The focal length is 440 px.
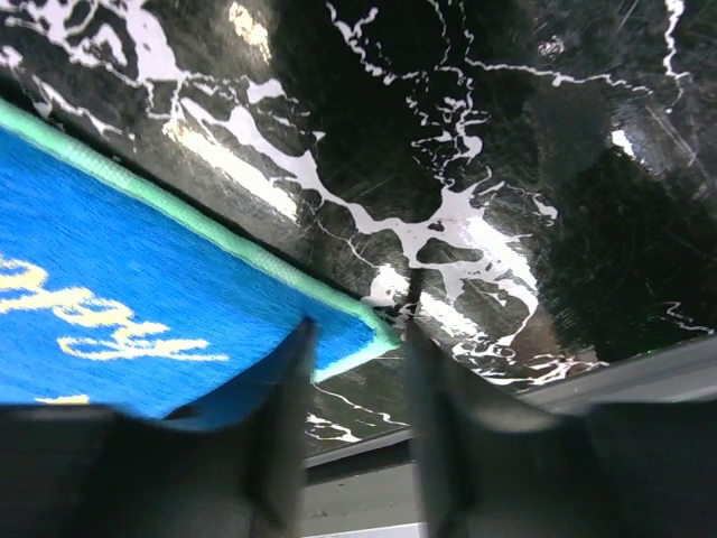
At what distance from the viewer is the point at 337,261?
12.6cm

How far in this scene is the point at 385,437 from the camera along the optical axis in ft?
0.782

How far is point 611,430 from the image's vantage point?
33 mm

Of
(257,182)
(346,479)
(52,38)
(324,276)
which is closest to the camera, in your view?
(52,38)

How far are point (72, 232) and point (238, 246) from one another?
46mm

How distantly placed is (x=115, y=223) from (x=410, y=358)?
0.292 ft

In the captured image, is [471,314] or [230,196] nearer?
[230,196]

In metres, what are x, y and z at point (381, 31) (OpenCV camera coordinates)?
(0.003, -0.043, 0.078)

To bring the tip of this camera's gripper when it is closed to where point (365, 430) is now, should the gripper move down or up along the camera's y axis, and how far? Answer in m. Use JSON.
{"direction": "down", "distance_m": 0.062}

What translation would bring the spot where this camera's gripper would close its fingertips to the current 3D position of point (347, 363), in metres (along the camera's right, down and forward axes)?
(-0.004, 0.014, 0.015)

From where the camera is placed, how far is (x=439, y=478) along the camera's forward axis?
0.084 metres

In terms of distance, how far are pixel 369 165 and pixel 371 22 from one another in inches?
1.19

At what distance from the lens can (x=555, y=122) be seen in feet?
0.292

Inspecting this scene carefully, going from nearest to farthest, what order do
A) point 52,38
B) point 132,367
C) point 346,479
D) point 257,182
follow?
point 52,38
point 257,182
point 132,367
point 346,479

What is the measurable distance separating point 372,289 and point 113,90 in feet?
0.271

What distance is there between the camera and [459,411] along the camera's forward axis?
0.244 ft

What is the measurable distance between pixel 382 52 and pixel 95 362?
0.168 m

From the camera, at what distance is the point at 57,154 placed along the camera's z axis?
100mm

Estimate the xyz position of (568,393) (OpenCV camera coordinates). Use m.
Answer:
(0.086, 0.050, 0.182)

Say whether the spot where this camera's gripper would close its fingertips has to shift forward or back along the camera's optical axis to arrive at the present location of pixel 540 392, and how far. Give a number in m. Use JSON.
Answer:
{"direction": "forward", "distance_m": 0.034}

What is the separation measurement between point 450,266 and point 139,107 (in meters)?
0.086

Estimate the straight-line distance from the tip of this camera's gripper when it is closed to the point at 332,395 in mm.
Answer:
59

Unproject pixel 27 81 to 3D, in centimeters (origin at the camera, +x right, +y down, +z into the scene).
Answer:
(-6.8, -3.9, 8.8)

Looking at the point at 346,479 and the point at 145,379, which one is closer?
the point at 145,379

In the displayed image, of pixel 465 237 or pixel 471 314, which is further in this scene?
pixel 471 314

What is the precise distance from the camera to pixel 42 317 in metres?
0.153

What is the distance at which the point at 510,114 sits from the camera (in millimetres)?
88
